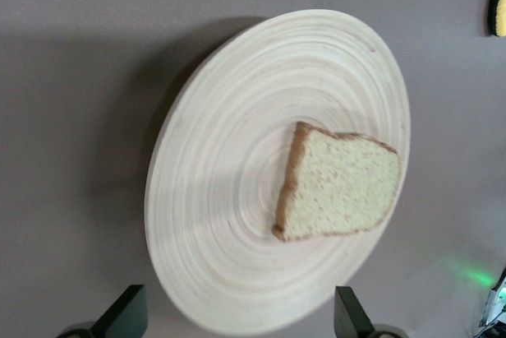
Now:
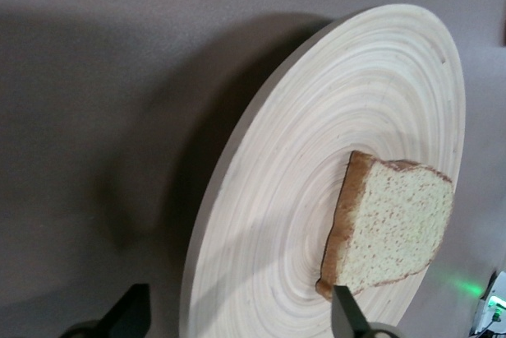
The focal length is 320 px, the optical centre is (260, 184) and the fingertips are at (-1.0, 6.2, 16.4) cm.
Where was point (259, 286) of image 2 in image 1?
[216, 218]
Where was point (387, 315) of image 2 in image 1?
[342, 266]
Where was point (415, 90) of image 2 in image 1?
[352, 74]
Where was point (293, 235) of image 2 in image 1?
[246, 184]
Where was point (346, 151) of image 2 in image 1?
[291, 121]
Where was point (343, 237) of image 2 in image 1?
[289, 188]
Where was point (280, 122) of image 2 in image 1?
[215, 93]
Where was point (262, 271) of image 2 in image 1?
[218, 207]
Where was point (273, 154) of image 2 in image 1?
[215, 116]
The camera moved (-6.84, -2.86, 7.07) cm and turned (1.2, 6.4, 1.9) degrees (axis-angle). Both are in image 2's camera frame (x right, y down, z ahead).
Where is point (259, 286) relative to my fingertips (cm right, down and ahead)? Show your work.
Same point in image 1: (216, 218)
Lens distortion: small
Without the rotation = (216, 218) rotated by (-1.2, -6.4, -1.9) degrees = (180, 228)
Parallax in x = 180 − 259 = -79 px
Pixels from centre = 180 − 260 = -80 px
Depth = (focal length × move right − pixels from centre × move ahead) ÷ parallax = (320 × (-6.84) − (-80) × 7.07) ÷ (-79) = (-2188.8 − (-565.6)) ÷ (-79) = -1623.2 ÷ (-79) = 20.5 cm
Right of the camera = (x − centre x) × depth ÷ focal length = (259 − 260) × 20.5 ÷ 320 = -0.1 cm
Down from the camera = (y − centre y) × depth ÷ focal length = (286 − 184) × 20.5 ÷ 320 = 6.5 cm
From the fingertips = (right, down, depth) − fingertips = (-0.1, 6.5, 20.5) − (-1.0, 6.2, 16.4) = (0.9, 0.3, 4.1) cm
Between the fingers? no
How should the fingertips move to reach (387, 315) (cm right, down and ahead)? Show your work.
Same point in image 1: (342, 266)
Lens distortion: small
Without the rotation = (342, 266) rotated by (-1.2, -6.4, -1.9) degrees = (308, 269)
Parallax in x = 308 − 387 = -79 px
Pixels from centre = 308 − 260 = 48 px
Depth = (focal length × move right − pixels from centre × move ahead) ÷ parallax = (320 × (-6.84) − 48 × 7.07) ÷ (-79) = (-2188.8 − 339.36) ÷ (-79) = -2528.16 ÷ (-79) = 32.0 cm
Right of the camera = (x − centre x) × depth ÷ focal length = (387 − 260) × 32.0 ÷ 320 = 12.7 cm
Down from the camera = (y − centre y) × depth ÷ focal length = (315 − 184) × 32.0 ÷ 320 = 13.1 cm
From the fingertips = (right, down, depth) − fingertips = (12.7, 13.1, 32.0) − (-1.0, 6.2, 16.4) = (13.7, 6.9, 15.6) cm
Between the fingers? no
